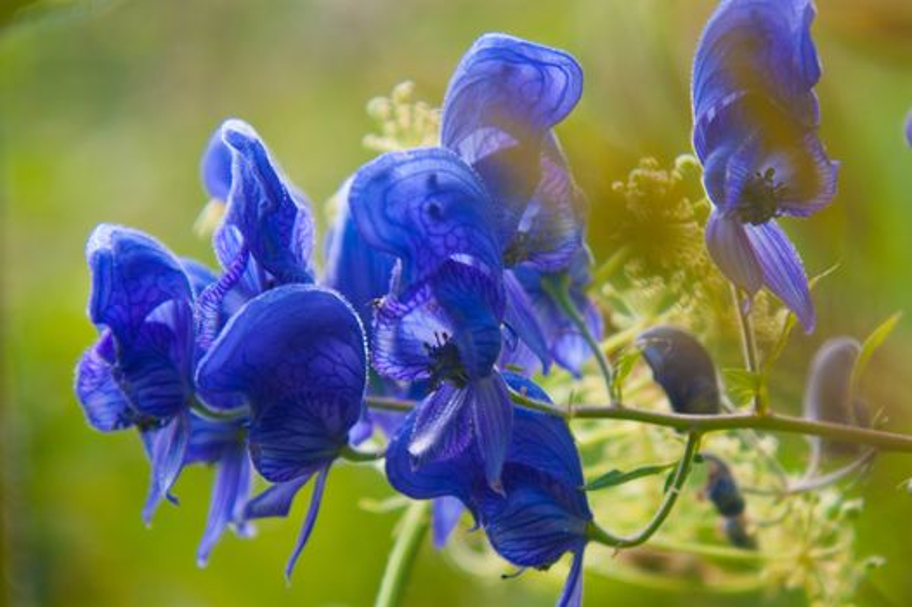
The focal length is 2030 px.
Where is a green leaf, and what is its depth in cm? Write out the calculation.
Position in the image: (626, 476)
Edge pixels: (585, 488), (673, 463)
Apparent size = √((673 - 585)² + (488 - 463)²) = 91 px
Actual size ≈ 1.1 cm
Distance from the camera = focal length × actual size / apparent size = 2030 × 1.1 / 91 = 24.5 cm
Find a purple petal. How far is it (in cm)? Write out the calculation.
Position in the image: (266, 207)
Edge pixels: (229, 120), (297, 281)
Apparent size = √((297 - 229)² + (281 - 120)²) = 175 px
Actual size ≈ 2.3 cm
Distance from the camera = focal length × actual size / apparent size = 2030 × 2.3 / 175 = 26.7 cm
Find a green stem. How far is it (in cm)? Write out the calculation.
Position in the image: (749, 345)
Edge pixels: (734, 285), (763, 413)
Apparent size = √((763 - 734)² + (413 - 285)²) = 131 px
Actual size ≈ 1.7 cm
Distance from the camera = focal length × actual size / apparent size = 2030 × 1.7 / 131 = 26.3 cm
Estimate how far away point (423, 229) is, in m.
0.25
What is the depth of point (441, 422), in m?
0.26
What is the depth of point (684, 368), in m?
0.28
